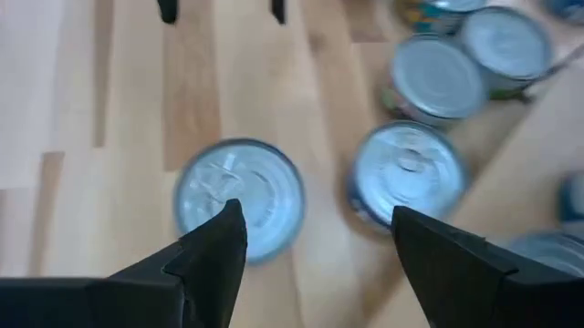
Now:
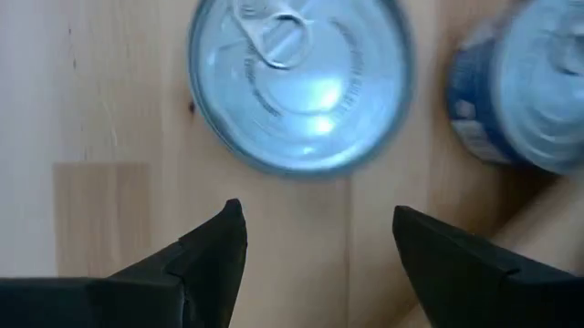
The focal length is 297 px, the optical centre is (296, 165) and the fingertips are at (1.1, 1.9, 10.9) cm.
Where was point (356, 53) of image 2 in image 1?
[269, 185]
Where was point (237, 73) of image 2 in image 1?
[201, 209]
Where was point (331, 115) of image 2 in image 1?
[259, 223]
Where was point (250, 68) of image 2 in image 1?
[208, 205]
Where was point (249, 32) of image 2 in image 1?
[206, 187]
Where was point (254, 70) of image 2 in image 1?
[211, 206]
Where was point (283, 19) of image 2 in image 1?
[225, 177]
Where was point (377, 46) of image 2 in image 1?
[280, 179]
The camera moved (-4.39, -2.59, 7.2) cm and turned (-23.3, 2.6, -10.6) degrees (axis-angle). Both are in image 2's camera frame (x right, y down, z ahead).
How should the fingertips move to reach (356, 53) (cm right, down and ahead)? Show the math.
Same point in image 1: (269, 185)
Lens distortion: small
Corrected for the turn = (269, 185) rotated by (23.3, -2.6, 10.6) degrees = (261, 53)
Shift in x = 261 - 356 = -95 px
Pixels from centre = 261 - 296 = -35 px
Depth = (focal length * move right - pixels from centre * move ahead) / shift = (297 * (-4.39) - (-35) * 7.2) / (-95) = (-1303.83 - (-252)) / (-95) = -1051.83 / (-95) = 11.1 cm
Right of the camera = (x - centre x) * depth / focal length = (356 - 296) * 11.1 / 297 = 2.2 cm
Down from the camera = (y - centre y) * depth / focal length = (53 - 165) * 11.1 / 297 = -4.2 cm
From the fingertips = (right, down, depth) - fingertips = (2.2, -4.2, 11.1) - (1.1, 1.9, 10.9) = (1.1, -6.1, 0.2) cm
Between the fingers? no
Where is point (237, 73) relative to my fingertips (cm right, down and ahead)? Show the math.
Same point in image 1: (201, 209)
Lens distortion: small
Corrected for the turn = (201, 209) rotated by (23.3, -2.6, 10.6) degrees = (187, 66)
Shift in x = 187 - 237 = -50 px
Pixels from centre = 187 - 296 = -109 px
Depth = (focal length * move right - pixels from centre * move ahead) / shift = (297 * (-4.39) - (-109) * 7.2) / (-50) = (-1303.83 - (-784.8)) / (-50) = -519.03 / (-50) = 10.4 cm
Right of the camera = (x - centre x) * depth / focal length = (237 - 296) * 10.4 / 297 = -2.1 cm
Down from the camera = (y - centre y) * depth / focal length = (73 - 165) * 10.4 / 297 = -3.2 cm
From the fingertips = (right, down, depth) - fingertips = (-2.1, -3.2, 10.4) - (1.1, 1.9, 10.9) = (-3.2, -5.1, -0.5) cm
Between the fingers? no
